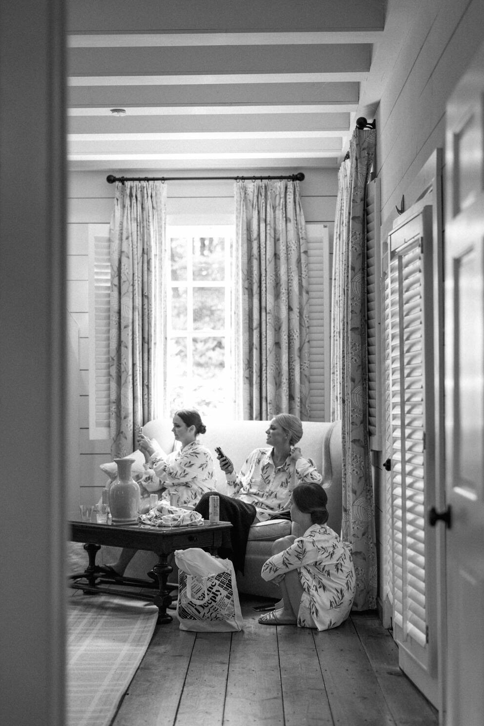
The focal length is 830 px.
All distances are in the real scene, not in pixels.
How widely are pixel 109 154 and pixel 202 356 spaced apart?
181 cm

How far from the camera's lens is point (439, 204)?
2.91 m

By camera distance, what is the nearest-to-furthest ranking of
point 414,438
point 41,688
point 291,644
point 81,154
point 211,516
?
point 41,688
point 414,438
point 291,644
point 211,516
point 81,154

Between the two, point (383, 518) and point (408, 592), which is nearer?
point (408, 592)

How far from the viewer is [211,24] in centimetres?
377

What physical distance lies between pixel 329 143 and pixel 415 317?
2979 mm

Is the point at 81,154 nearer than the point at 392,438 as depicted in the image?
No

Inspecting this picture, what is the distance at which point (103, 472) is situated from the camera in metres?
6.32

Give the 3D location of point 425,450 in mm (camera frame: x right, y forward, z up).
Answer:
(690, 3101, -329)

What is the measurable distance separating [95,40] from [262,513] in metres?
3.02

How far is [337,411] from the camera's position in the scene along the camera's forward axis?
5.88m

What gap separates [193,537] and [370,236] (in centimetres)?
198

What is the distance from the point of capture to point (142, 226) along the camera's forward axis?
21.7 ft

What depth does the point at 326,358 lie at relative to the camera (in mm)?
6574

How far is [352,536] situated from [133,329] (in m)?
2.66

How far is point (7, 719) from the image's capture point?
146 centimetres

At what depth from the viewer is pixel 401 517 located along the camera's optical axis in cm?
354

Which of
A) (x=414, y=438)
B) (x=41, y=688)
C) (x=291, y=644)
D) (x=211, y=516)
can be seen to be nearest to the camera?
(x=41, y=688)

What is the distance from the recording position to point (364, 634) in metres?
4.33

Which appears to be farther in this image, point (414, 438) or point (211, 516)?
point (211, 516)

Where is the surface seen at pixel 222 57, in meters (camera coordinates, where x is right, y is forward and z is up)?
(-0.10, 4.28, 1.58)

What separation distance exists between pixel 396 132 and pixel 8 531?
3181 millimetres

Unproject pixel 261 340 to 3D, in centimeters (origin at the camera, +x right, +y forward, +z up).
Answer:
(15, 653, 18)
